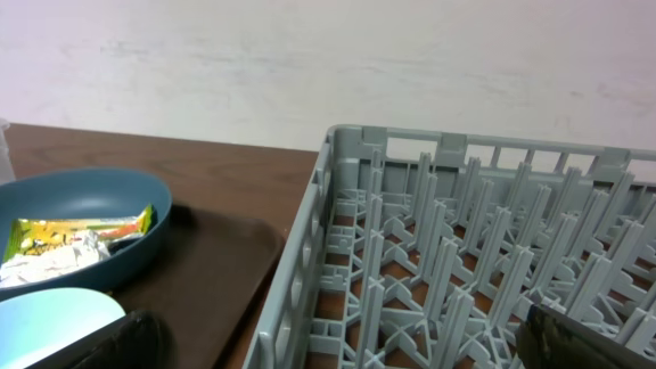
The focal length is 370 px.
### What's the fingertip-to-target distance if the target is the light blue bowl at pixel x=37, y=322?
25.9 cm from the fingertips.

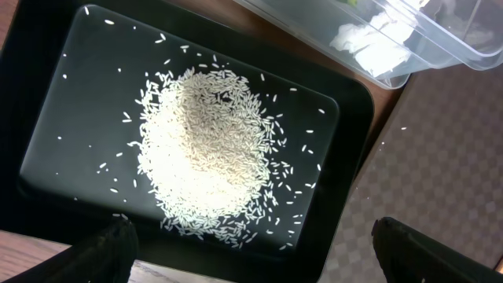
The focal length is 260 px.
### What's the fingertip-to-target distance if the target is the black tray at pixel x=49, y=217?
19.4 cm from the fingertips.

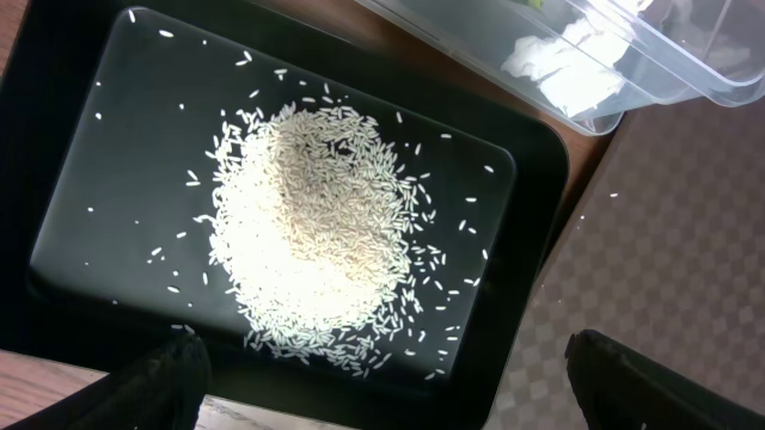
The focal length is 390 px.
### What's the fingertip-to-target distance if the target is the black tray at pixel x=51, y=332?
19.6 cm from the fingertips.

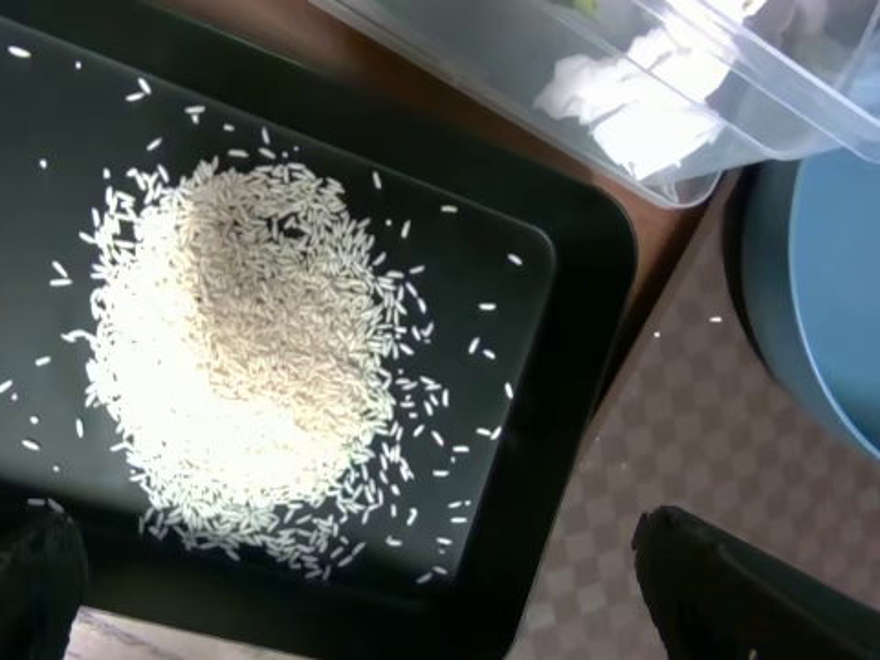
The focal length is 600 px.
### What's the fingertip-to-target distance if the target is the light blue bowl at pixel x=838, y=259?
29.8 cm from the fingertips.

